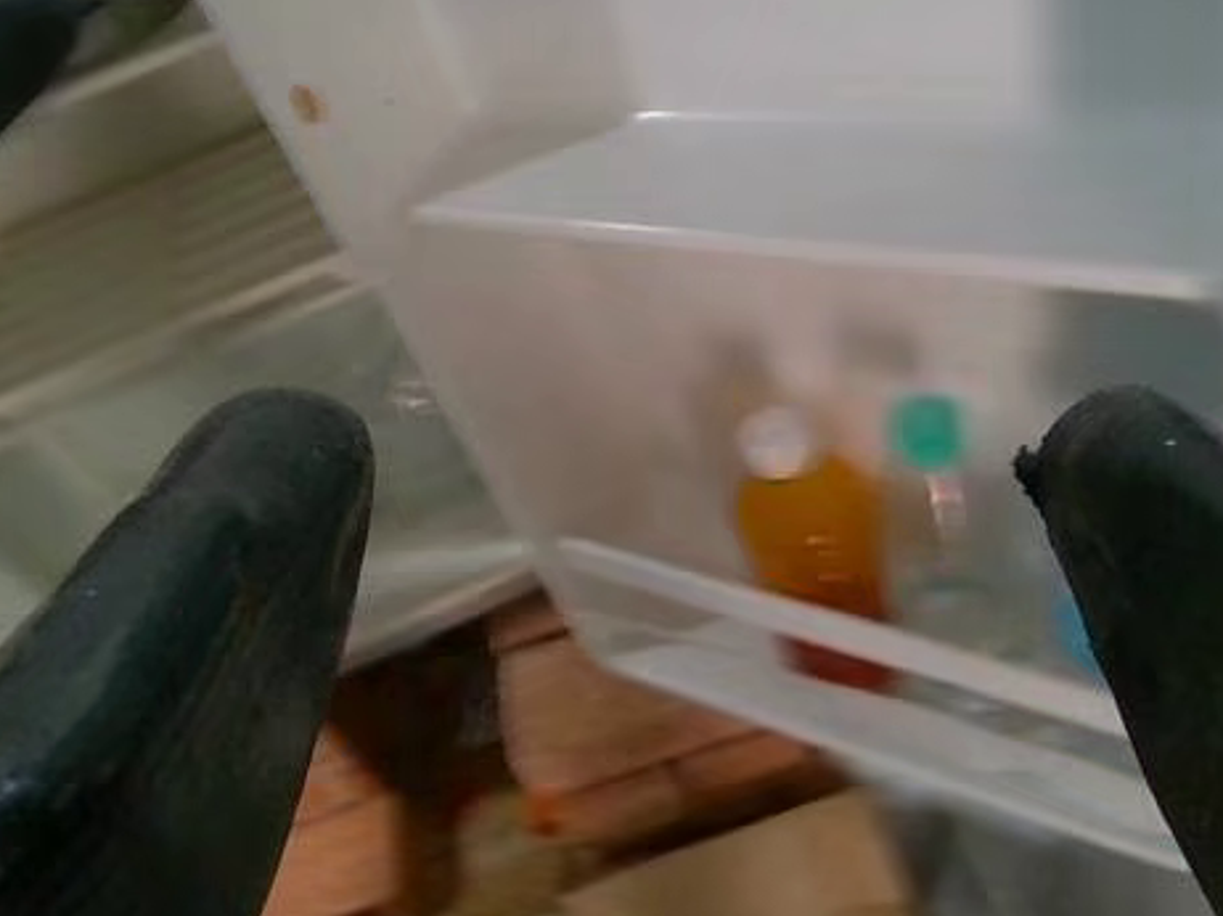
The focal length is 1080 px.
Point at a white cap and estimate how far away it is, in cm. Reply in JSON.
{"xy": [774, 440], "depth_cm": 48.3}
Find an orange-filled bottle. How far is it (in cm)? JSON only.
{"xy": [811, 522], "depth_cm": 48.8}
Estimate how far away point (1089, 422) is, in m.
0.096
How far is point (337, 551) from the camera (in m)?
0.086
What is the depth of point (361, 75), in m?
0.406
